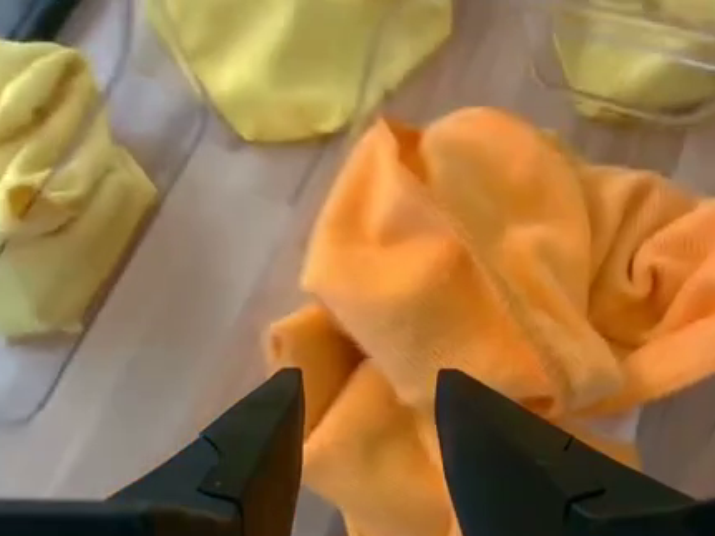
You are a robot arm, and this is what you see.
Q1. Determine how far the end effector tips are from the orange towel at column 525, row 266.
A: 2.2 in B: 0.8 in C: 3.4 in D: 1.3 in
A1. C: 3.4 in

